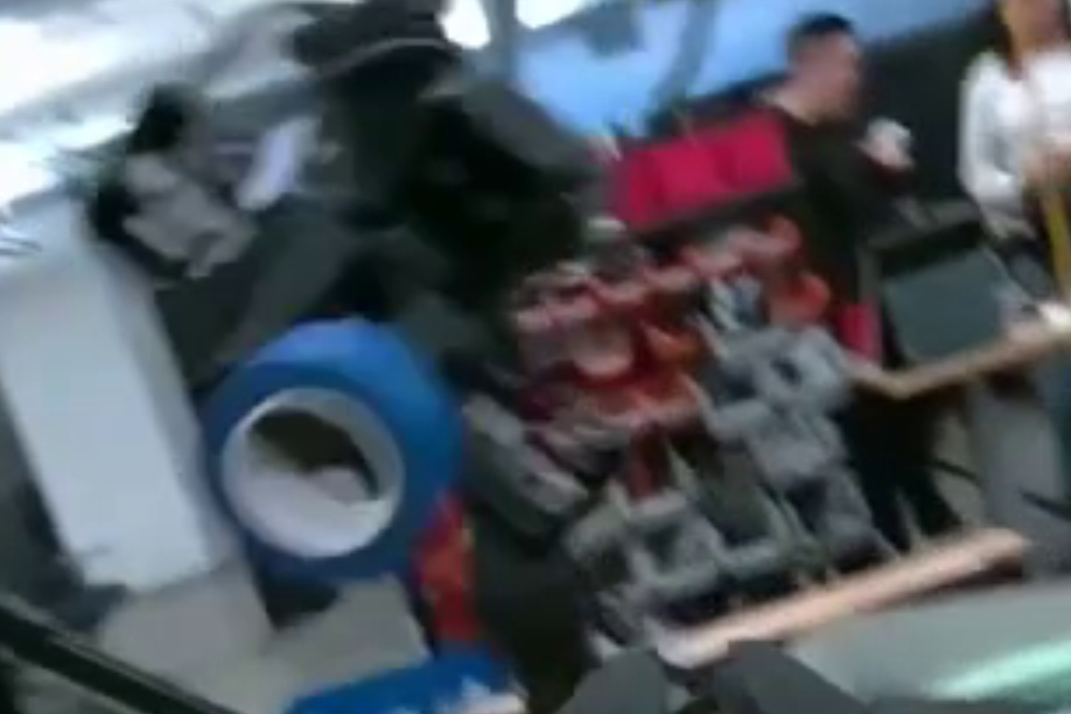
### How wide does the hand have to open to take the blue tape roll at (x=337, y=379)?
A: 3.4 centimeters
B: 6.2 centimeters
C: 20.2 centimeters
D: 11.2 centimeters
B: 6.2 centimeters

